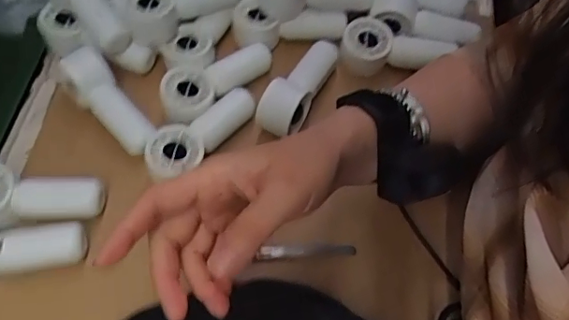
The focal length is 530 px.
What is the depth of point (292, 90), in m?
0.470
